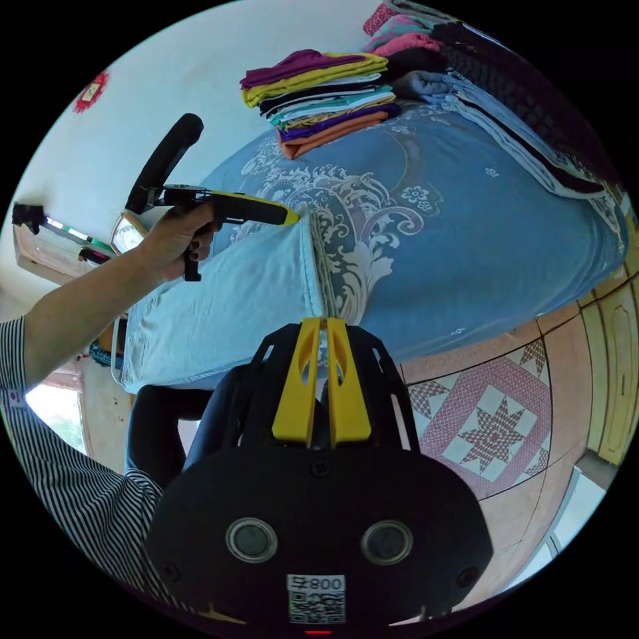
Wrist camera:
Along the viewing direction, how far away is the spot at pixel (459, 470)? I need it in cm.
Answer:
Depth: 79.7 cm.
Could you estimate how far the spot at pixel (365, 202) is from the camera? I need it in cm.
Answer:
The camera is 40.2 cm from the spot at pixel (365, 202).
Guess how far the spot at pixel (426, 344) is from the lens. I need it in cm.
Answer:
Close to 37.7 cm.
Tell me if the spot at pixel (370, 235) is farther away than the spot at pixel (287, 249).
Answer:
No
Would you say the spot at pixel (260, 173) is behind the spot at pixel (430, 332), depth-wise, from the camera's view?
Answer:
Yes
